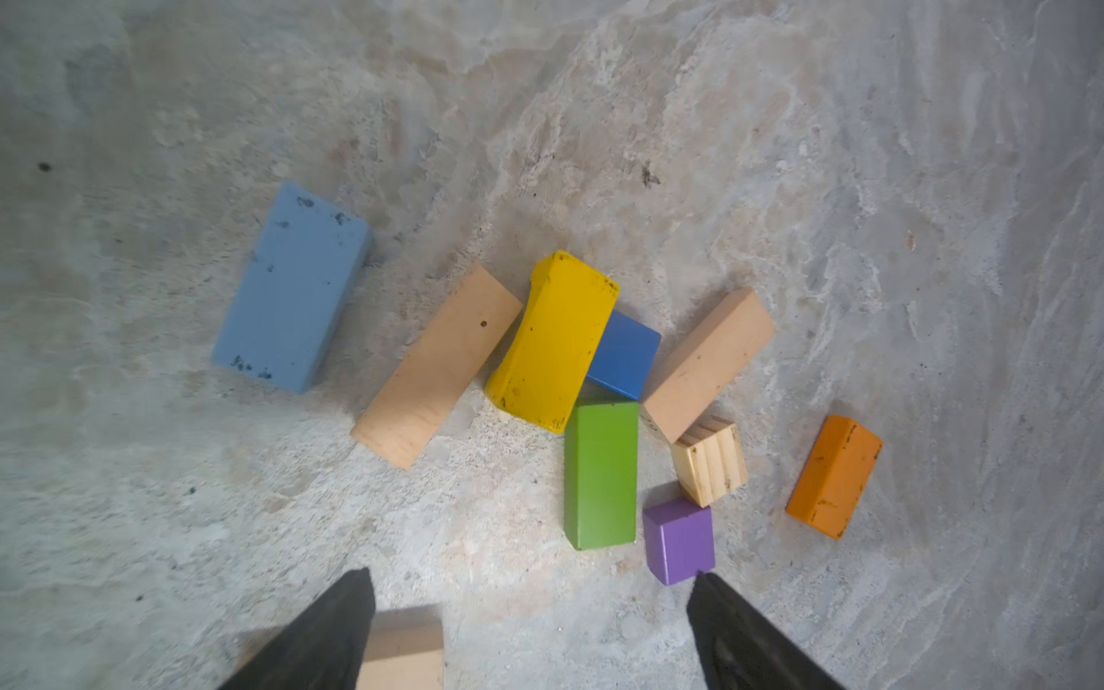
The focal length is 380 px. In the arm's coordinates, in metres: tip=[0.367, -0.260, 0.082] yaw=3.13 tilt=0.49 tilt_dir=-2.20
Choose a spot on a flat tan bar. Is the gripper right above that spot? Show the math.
Flat tan bar: at (436, 367)
Going straight down, the gripper lands at: (476, 481)
Offset right in the image ≈ -0.018 m
Offset up in the image ≈ 0.048 m
Image right, in the arm's axes = (cos(yaw), sin(yaw)) = (cos(3.13), sin(3.13)) = (-1.000, 0.012)
Image up, in the arm's axes = (-sin(yaw), cos(yaw)) = (-0.012, -1.000)
Move = offset right × image right + offset up × image up = -0.018 × (-1.000, 0.012) + 0.048 × (-0.012, -1.000) = (0.017, -0.048) m
Goal = tip + move = (0.367, -0.260) + (0.017, -0.048) = (0.384, -0.308) m
Length of the move = √(0.017² + (-0.048)²) = 0.051 m
Lined up (within 0.02 m)? 0.051 ≥ 0.02, so no
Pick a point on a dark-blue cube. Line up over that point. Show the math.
Dark-blue cube: at (624, 355)
Going straight down, the gripper lands at: (476, 481)
Offset right in the image ≈ 0.060 m
Offset up in the image ≈ 0.051 m
Image right, in the arm's axes = (cos(yaw), sin(yaw)) = (cos(3.13), sin(3.13)) = (-1.000, 0.012)
Image up, in the arm's axes = (-sin(yaw), cos(yaw)) = (-0.012, -1.000)
Move = offset right × image right + offset up × image up = 0.060 × (-1.000, 0.012) + 0.051 × (-0.012, -1.000) = (-0.061, -0.050) m
Goal = tip + move = (0.367, -0.260) + (-0.061, -0.050) = (0.306, -0.310) m
Length of the move = √((-0.061)² + (-0.050)²) = 0.079 m
Lined up before moving (within 0.02 m)? 0.079 ≥ 0.02, so no
